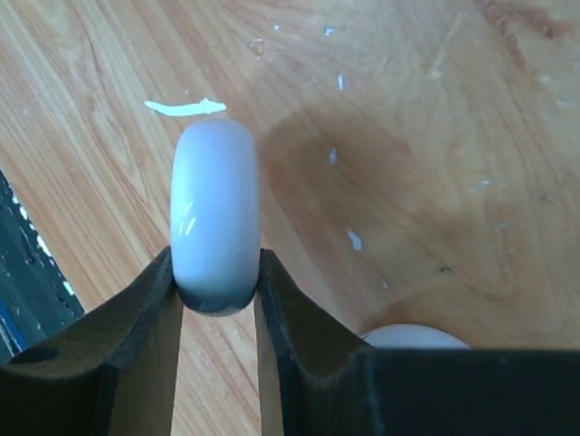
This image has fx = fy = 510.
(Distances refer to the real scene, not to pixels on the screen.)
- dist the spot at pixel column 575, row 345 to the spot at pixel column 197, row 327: 4.9 inches.
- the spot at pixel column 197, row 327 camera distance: 7.7 inches.
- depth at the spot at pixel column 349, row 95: 5.5 inches.
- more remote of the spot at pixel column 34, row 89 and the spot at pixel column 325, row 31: The spot at pixel column 34, row 89.
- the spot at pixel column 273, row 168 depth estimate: 6.3 inches.
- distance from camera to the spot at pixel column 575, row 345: 5.3 inches.
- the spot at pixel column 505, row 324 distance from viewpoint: 5.6 inches.
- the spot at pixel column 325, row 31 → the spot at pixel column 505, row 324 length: 3.6 inches.
